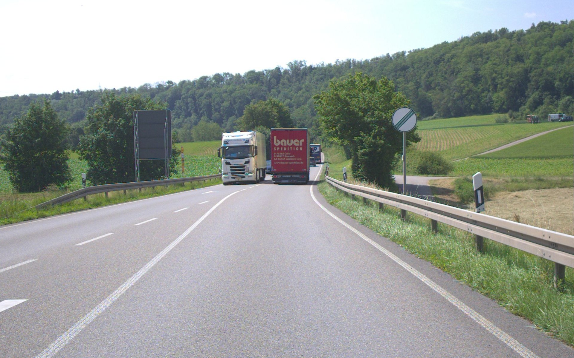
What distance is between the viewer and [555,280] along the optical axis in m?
10.6

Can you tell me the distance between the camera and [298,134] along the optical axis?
7078 cm

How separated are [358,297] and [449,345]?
297 centimetres

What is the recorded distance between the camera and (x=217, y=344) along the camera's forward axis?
840 centimetres

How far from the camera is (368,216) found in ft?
86.4

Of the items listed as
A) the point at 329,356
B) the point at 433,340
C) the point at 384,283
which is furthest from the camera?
the point at 384,283

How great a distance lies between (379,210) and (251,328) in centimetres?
1787

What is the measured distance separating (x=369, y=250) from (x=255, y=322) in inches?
310

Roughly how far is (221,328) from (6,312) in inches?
94.7

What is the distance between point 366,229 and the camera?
73.3 ft

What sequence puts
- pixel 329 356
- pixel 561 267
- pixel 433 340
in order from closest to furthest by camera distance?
pixel 329 356, pixel 433 340, pixel 561 267

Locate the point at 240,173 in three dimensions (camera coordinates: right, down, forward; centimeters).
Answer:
(-336, -15, 7670)

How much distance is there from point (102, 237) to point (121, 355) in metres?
12.7

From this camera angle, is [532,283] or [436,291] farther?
[436,291]

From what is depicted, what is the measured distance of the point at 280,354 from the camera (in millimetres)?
8018

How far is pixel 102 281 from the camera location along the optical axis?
42.0 ft

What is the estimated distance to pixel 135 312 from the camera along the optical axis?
10.1 m

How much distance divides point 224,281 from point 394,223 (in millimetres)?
9209

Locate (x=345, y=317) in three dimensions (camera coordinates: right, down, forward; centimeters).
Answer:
(59, 138, 1000)

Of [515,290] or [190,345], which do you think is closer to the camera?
[190,345]

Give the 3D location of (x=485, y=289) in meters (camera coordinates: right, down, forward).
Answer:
(2.33, 1.31, 11.87)

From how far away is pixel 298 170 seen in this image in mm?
70526

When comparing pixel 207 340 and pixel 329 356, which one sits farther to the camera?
pixel 207 340
